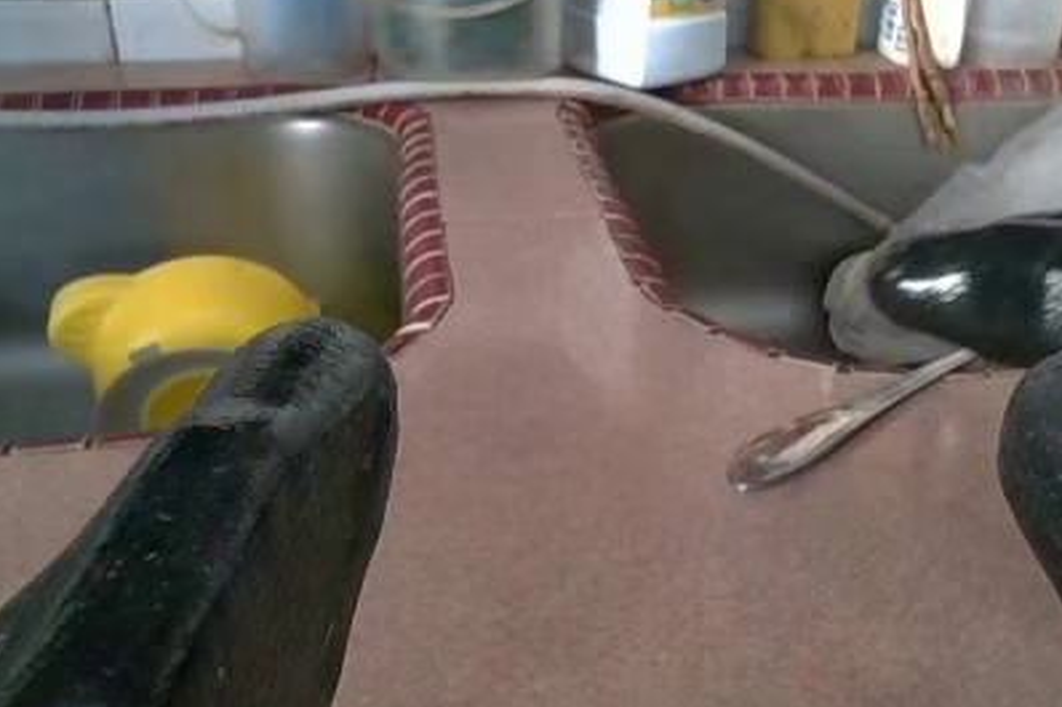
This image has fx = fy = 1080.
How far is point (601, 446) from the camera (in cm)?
27.9
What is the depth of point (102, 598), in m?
0.062
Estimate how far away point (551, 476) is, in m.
0.267
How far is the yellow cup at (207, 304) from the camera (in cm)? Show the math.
Actual size ≈ 9.1 cm
Endpoints: (89, 369), (272, 269)
Size in the image = √((272 - 89)² + (369 - 269)²) = 209 px
Distance from the camera = focal length × actual size / size in the image = 1080 × 9.1 / 209 = 47.0 cm
